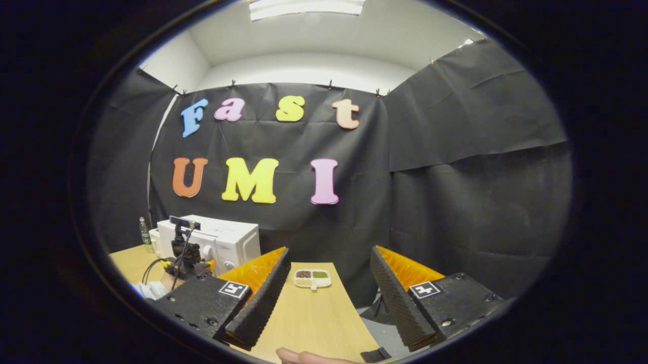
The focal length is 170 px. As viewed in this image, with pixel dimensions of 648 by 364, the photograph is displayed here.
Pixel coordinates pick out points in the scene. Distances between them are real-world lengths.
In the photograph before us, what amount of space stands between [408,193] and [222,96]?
1.539 meters

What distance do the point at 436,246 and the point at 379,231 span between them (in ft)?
1.372

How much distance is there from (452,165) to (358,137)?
2.058ft

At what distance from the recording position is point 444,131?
0.602 metres

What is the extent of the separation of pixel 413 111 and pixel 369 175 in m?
0.565

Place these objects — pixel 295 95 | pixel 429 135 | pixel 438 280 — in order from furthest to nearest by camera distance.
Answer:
pixel 295 95
pixel 429 135
pixel 438 280

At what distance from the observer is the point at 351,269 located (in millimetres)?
936

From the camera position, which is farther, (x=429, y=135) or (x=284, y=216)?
(x=284, y=216)

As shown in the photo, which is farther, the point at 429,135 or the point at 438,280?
the point at 429,135

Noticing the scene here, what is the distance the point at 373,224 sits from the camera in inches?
38.13

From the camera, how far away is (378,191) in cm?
99.5

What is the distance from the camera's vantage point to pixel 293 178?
96.1 cm

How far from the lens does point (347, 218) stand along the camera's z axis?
97.6 centimetres

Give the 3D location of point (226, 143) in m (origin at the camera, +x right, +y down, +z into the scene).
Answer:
(-0.680, -0.321, 0.913)

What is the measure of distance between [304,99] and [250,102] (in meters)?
0.410

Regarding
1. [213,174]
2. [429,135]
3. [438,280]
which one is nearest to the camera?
[438,280]

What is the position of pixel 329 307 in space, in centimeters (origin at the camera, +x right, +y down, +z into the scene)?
(1.0, 48.8, 41.0)

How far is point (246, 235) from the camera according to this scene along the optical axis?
0.588 m

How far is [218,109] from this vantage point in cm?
87.5

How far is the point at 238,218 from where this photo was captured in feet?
2.852

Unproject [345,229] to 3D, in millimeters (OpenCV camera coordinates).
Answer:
(119, 316, 965)

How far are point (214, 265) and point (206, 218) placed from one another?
1.331 ft

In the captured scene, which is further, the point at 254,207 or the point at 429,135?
the point at 254,207
